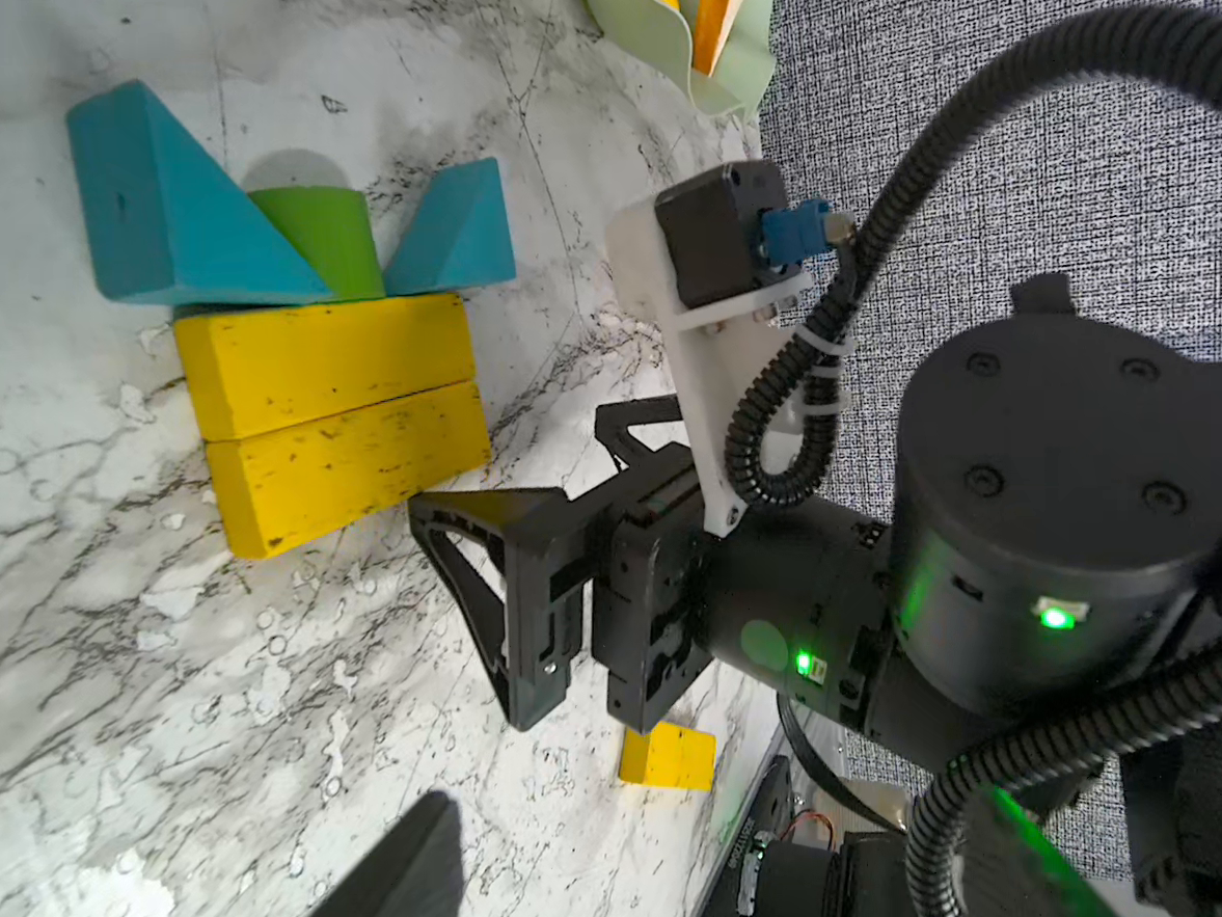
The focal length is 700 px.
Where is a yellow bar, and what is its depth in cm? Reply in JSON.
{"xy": [288, 366], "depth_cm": 18.3}
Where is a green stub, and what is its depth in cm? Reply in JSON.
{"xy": [316, 214], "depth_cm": 19.0}
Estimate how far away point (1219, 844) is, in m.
0.134
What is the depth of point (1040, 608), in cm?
10.2
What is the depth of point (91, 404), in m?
0.156
